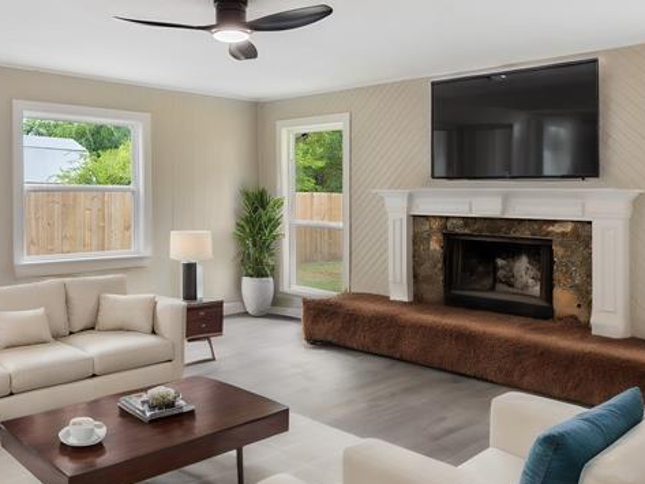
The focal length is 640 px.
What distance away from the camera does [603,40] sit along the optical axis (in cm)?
478

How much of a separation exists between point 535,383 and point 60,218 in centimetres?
435

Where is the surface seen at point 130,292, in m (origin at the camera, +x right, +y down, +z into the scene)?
(-1.98, 0.51, 6.47)

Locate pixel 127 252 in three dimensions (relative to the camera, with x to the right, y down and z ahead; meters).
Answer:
(-2.00, 0.10, 6.41)

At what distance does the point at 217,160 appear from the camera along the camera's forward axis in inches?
282

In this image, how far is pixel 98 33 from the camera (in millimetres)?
4364

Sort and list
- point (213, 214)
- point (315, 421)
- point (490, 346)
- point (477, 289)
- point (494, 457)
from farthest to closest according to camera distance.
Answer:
point (213, 214) > point (477, 289) > point (490, 346) > point (315, 421) > point (494, 457)

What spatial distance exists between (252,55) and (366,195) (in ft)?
10.1

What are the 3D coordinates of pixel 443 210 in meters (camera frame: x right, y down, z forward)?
(1.07, -0.29, 5.88)

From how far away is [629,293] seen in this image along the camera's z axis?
4.96 meters

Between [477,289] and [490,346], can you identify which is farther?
[477,289]

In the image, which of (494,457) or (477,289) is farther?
(477,289)

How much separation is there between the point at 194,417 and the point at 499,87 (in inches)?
152

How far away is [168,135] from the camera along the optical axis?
6.67 metres

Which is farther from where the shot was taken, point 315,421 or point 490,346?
point 490,346

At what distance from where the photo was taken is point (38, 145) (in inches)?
227

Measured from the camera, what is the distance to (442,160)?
5911 mm

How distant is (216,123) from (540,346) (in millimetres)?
4200

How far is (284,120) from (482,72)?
8.12 feet

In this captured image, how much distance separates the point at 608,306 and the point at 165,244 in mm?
4173

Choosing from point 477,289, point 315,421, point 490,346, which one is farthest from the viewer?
point 477,289

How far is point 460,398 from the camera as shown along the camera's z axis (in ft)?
15.3

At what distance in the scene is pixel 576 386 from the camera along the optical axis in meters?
4.53
